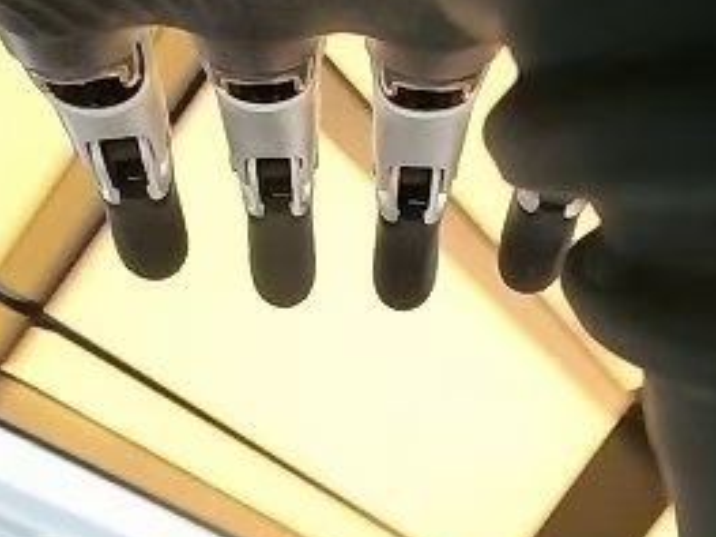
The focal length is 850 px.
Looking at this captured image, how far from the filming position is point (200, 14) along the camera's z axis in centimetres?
9.3

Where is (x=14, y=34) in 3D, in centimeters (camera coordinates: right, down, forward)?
(-4.0, -2.7, 10.6)

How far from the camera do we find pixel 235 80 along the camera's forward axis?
14.3 centimetres

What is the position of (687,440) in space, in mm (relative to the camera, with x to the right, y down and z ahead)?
(27, 14, 69)

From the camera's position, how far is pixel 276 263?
0.618 feet

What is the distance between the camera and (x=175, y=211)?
178mm

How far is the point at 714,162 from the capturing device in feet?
0.186

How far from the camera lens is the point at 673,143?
58 millimetres

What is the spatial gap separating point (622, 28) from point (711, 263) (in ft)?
0.055

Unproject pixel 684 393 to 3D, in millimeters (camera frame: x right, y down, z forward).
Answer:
(25, 10, 67)

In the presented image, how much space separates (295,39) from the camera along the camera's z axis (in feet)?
0.325

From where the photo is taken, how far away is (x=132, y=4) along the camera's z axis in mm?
94

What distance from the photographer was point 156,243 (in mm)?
178
